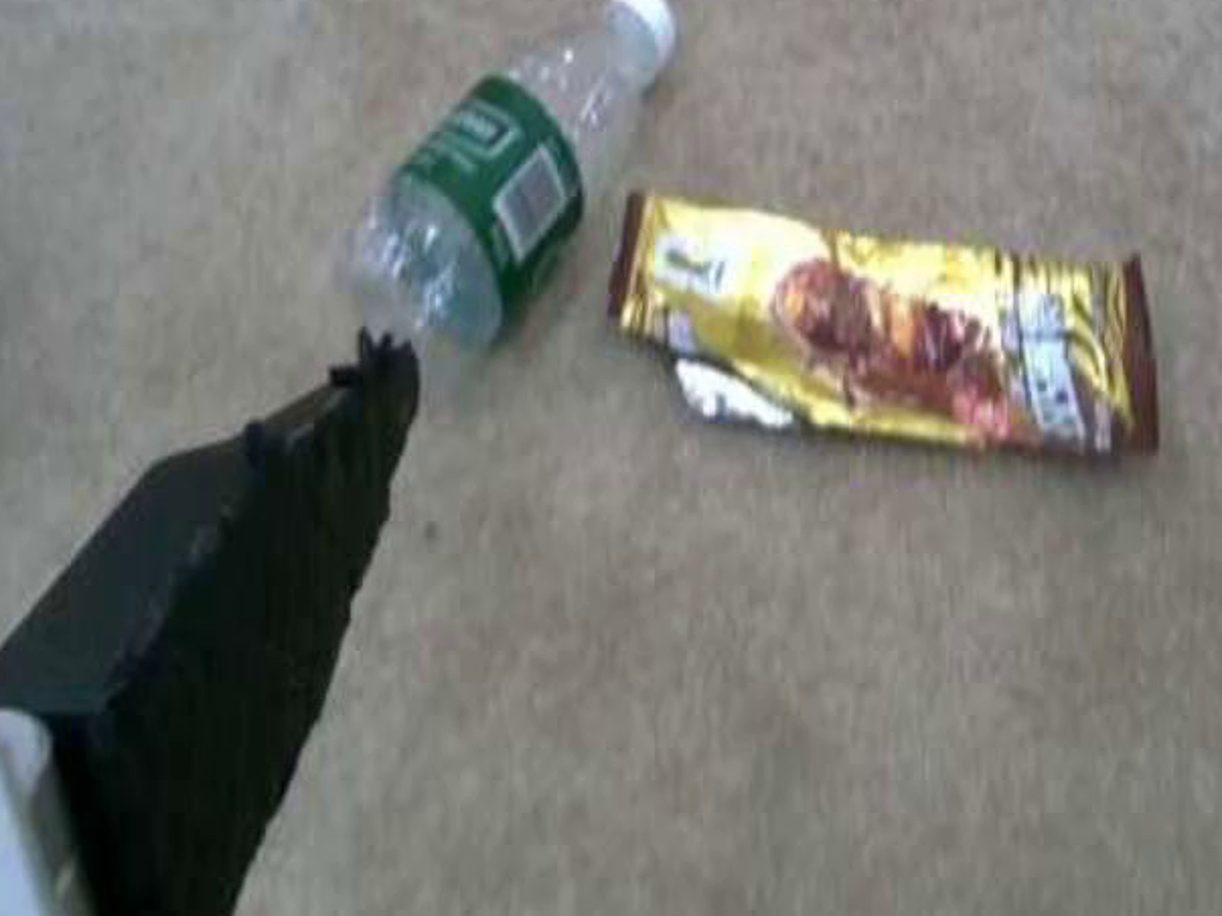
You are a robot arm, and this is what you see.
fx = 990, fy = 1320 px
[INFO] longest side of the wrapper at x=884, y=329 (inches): 8.2
